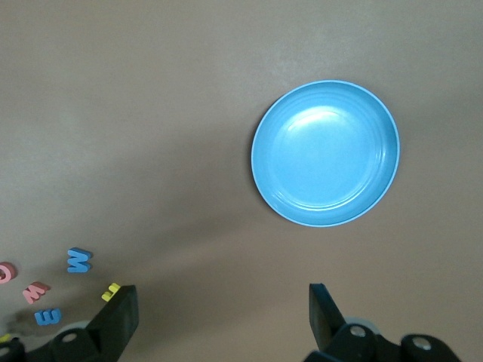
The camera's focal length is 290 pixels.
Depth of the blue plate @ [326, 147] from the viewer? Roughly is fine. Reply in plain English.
The blue plate @ [326, 147] appears at a camera distance of 0.40 meters.
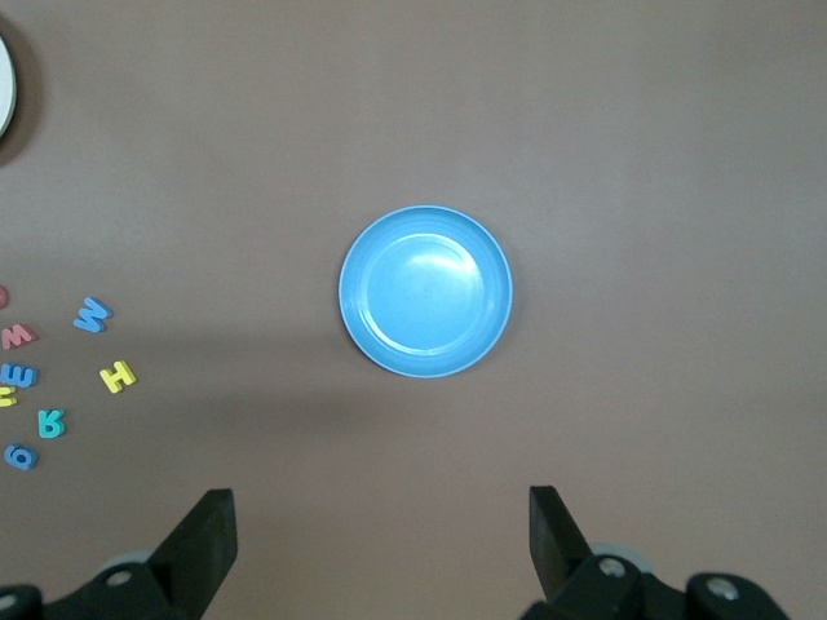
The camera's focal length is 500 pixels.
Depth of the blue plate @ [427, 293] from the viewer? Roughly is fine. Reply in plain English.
The blue plate @ [427, 293] appears at a camera distance of 0.59 meters.
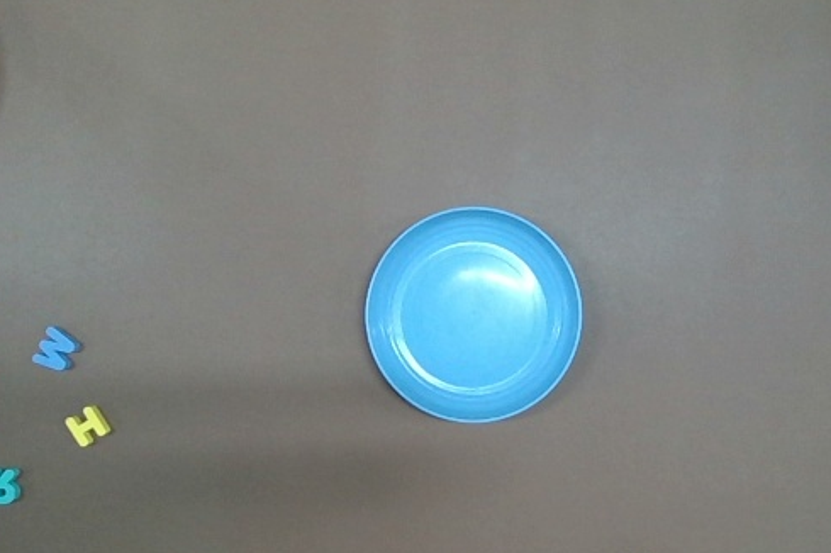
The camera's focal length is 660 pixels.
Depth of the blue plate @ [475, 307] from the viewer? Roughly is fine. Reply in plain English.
The blue plate @ [475, 307] appears at a camera distance of 0.62 meters.
